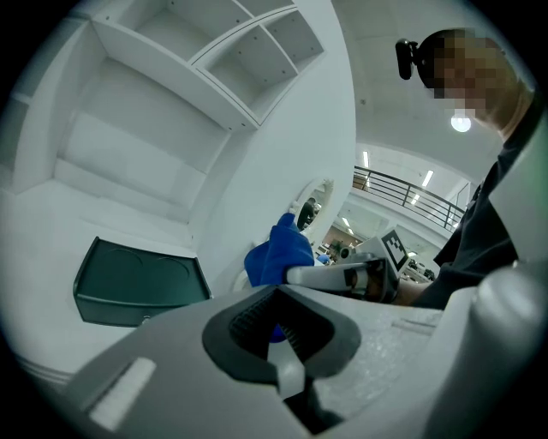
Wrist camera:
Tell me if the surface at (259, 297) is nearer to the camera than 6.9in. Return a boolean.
true

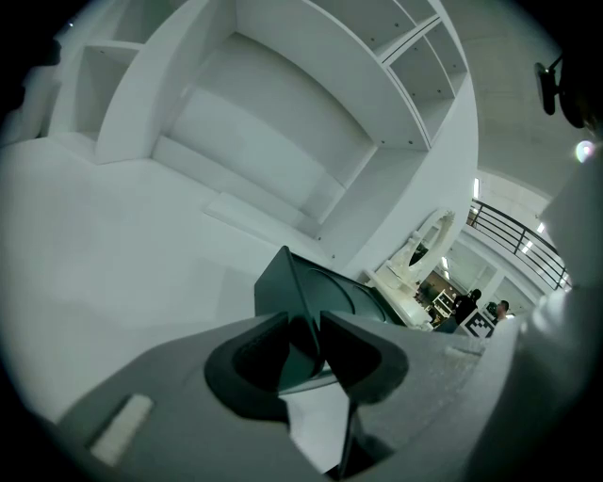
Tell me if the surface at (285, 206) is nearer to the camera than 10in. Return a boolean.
false

